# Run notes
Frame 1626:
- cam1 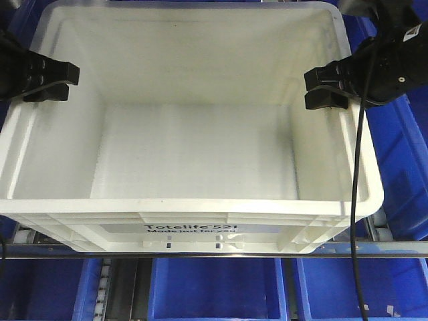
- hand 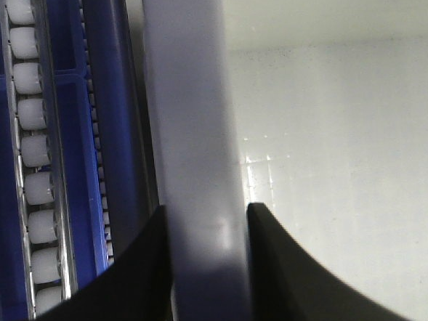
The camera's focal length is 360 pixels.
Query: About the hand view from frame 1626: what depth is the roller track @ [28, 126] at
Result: 341 mm
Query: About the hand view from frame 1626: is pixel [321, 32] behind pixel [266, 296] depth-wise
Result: yes
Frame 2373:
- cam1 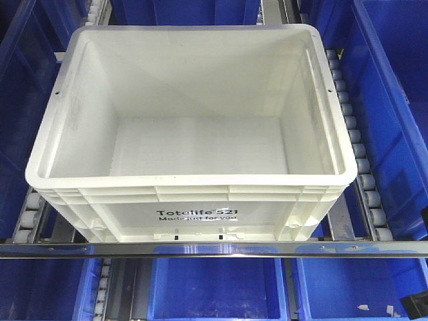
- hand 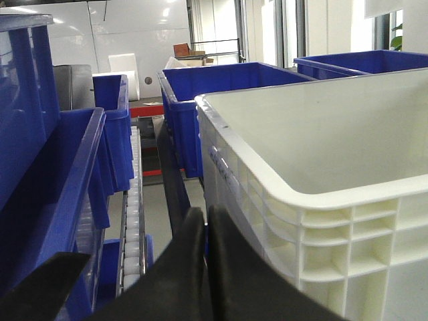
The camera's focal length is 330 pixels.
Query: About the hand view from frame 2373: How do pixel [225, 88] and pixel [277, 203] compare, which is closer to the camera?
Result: pixel [277, 203]
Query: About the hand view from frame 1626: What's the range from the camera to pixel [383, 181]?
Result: 304 mm
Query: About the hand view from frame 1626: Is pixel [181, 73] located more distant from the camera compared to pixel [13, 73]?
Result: no
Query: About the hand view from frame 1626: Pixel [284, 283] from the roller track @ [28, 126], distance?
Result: 330 mm
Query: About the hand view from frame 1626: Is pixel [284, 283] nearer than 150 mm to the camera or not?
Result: yes
